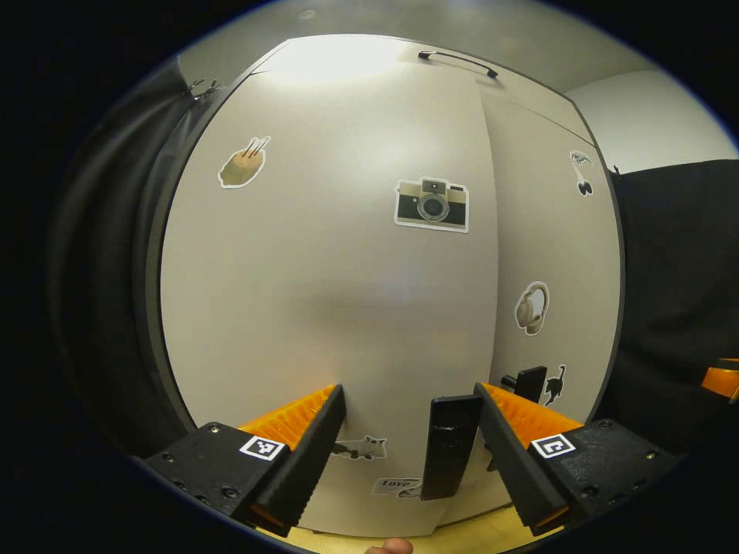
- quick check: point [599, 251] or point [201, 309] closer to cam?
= point [201, 309]
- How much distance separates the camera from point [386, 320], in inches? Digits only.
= 5.8
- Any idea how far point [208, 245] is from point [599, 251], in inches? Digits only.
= 15.5
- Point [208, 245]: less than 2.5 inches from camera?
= nope
